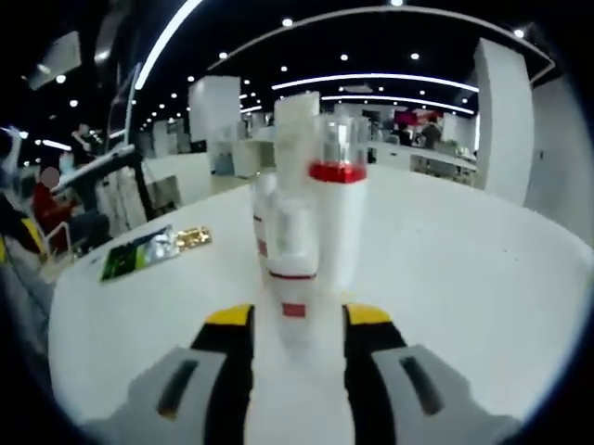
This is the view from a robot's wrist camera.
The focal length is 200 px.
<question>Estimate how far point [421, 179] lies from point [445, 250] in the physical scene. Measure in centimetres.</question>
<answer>51.9 cm</answer>
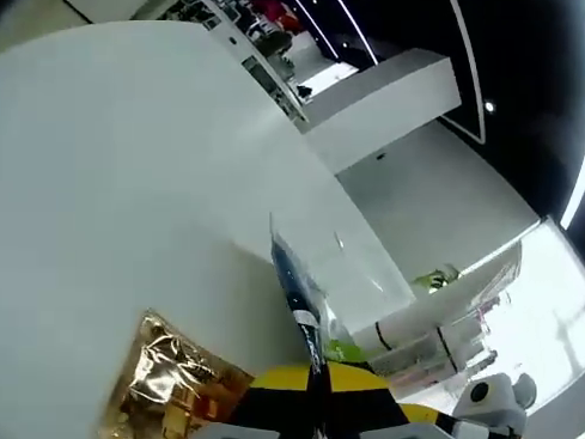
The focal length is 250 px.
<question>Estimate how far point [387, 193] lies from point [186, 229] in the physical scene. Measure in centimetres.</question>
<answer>324.6 cm</answer>
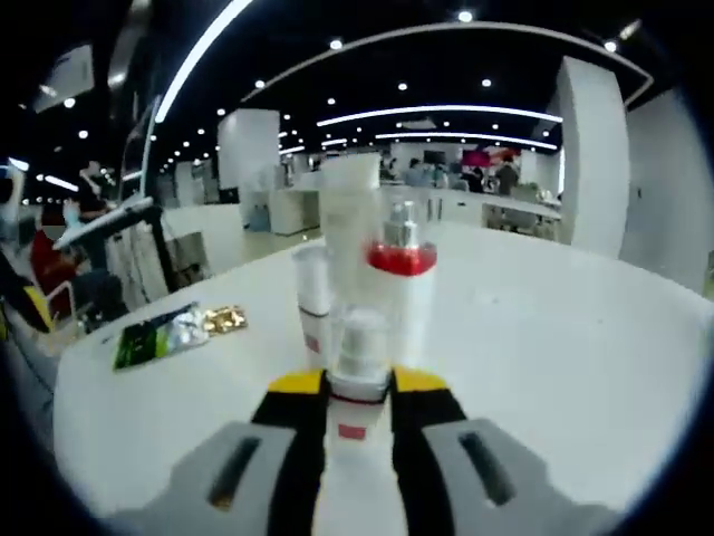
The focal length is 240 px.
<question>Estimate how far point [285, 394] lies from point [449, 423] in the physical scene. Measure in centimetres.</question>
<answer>6.4 cm</answer>
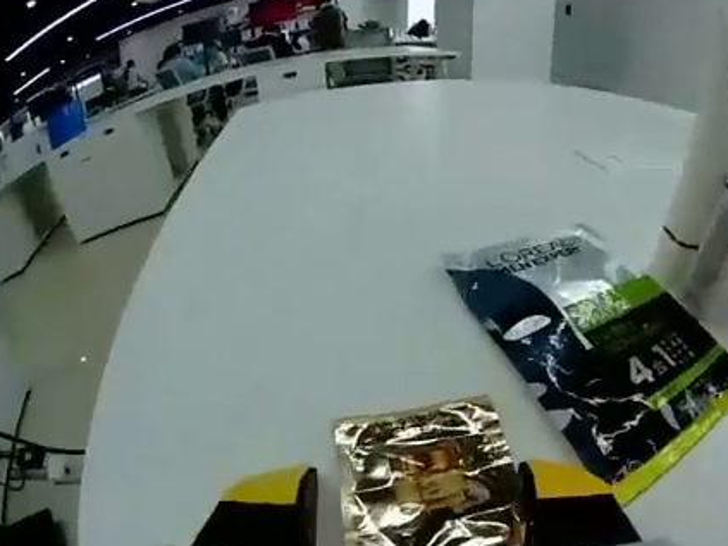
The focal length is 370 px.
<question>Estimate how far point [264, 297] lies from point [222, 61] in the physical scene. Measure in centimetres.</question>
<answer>474.8 cm</answer>
